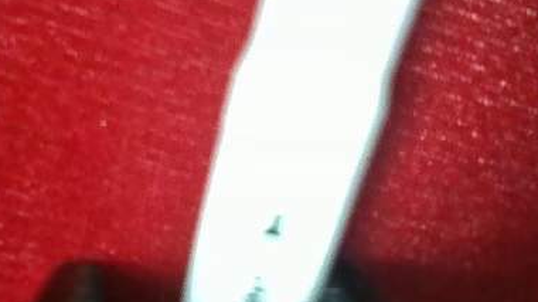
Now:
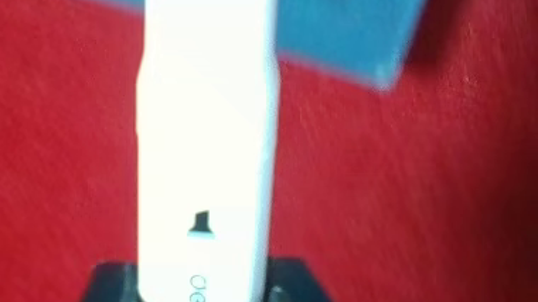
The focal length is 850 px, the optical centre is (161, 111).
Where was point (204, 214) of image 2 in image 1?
moved
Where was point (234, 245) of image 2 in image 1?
moved
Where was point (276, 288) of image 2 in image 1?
on the gripper
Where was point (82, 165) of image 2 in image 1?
out of view
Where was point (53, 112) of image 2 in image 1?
out of view
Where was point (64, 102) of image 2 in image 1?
out of view
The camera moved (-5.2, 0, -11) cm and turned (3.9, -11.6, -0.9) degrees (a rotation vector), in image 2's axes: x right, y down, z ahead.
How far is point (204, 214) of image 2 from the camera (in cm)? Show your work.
Match in image 1: it moved, so can't triangulate
Depth ≈ 9.9 cm
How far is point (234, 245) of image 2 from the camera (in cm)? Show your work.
Match in image 1: it moved, so can't triangulate
Depth ≈ 10.0 cm
